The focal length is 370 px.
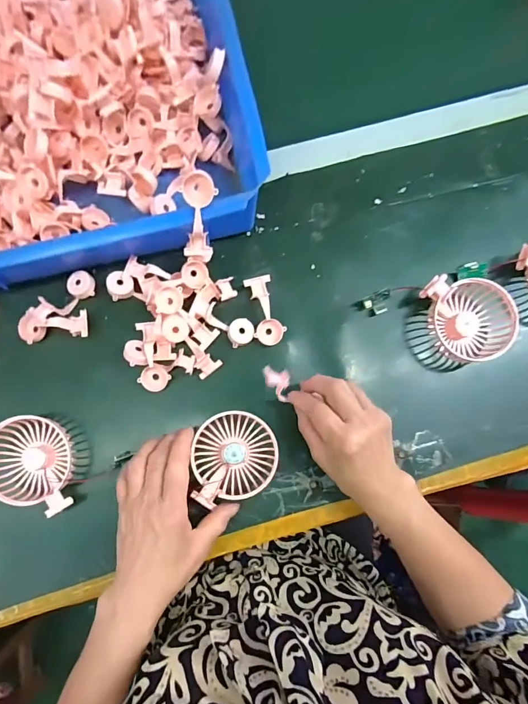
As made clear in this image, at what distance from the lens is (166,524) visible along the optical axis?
293mm

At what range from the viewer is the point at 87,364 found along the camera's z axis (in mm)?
397

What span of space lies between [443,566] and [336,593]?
0.361 feet

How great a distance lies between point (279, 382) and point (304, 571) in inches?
7.57

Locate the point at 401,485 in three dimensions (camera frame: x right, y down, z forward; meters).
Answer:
(0.134, 0.134, 0.353)

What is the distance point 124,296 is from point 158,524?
24.7 cm

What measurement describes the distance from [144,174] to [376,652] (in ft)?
1.589

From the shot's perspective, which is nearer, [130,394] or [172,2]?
[130,394]

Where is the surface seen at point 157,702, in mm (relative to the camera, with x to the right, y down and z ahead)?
(-73, 240, 213)

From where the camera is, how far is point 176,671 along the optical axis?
232 millimetres

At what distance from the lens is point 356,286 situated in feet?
1.465

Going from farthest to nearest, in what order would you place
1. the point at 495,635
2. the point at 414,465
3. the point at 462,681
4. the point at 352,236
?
the point at 352,236
the point at 414,465
the point at 495,635
the point at 462,681

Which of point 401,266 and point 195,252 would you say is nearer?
point 195,252

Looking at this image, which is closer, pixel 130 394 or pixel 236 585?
pixel 236 585

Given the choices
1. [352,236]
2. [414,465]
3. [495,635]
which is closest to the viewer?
[495,635]

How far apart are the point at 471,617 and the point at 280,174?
50.8cm

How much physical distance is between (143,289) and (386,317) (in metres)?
0.281

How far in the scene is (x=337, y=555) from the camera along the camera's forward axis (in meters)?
0.456

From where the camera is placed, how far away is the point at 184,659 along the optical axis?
0.239 metres

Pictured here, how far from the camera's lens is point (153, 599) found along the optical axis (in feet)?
0.906

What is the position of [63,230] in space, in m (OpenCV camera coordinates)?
(-0.209, -0.120, 0.385)

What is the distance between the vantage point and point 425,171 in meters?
0.485

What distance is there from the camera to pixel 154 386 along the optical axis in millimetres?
392
